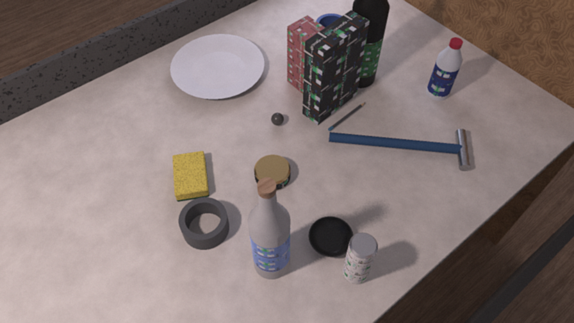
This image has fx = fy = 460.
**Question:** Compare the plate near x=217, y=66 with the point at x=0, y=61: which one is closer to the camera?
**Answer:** plate near x=217, y=66

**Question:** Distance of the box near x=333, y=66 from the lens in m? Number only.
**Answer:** 1.06

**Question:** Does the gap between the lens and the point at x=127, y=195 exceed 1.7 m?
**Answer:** No.

